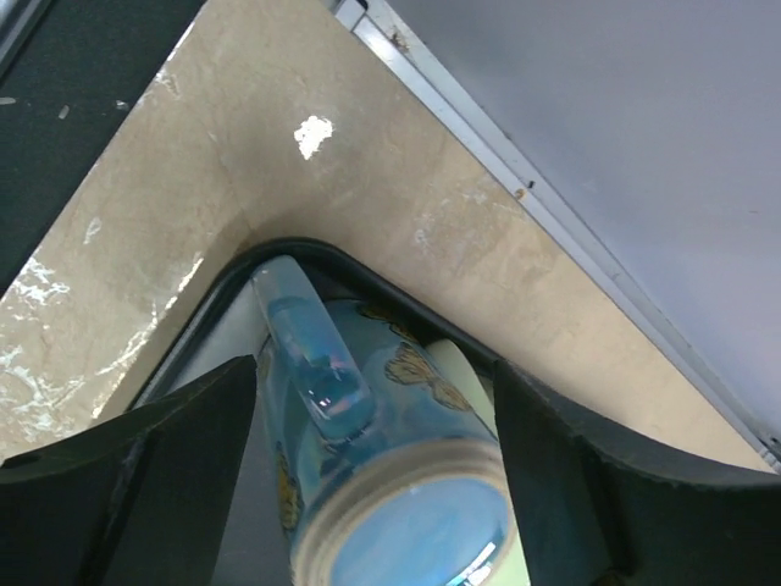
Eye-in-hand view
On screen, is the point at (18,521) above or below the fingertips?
The point at (18,521) appears below the fingertips in the image.

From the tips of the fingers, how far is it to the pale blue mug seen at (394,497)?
I estimate 3.6 centimeters.

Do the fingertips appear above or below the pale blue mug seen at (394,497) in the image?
The fingertips appear above the pale blue mug seen at (394,497) in the image.

